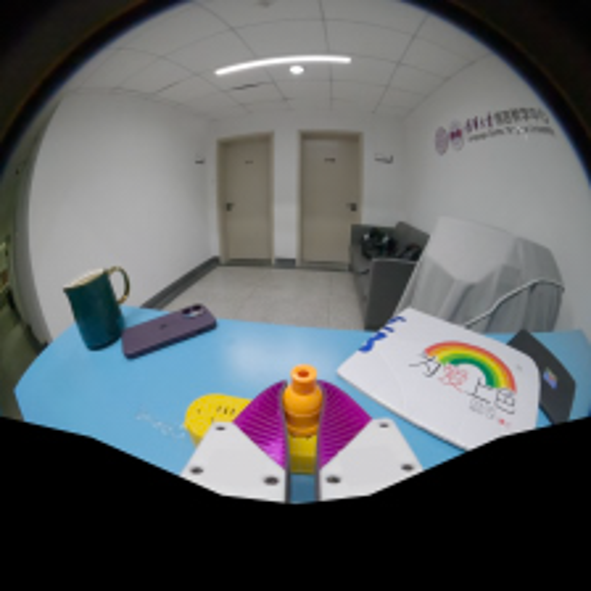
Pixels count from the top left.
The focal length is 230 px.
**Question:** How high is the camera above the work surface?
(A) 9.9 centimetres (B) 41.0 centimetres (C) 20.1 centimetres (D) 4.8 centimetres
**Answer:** (C) 20.1 centimetres

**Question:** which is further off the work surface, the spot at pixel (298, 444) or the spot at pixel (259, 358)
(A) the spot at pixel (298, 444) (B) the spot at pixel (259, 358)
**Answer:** (A) the spot at pixel (298, 444)

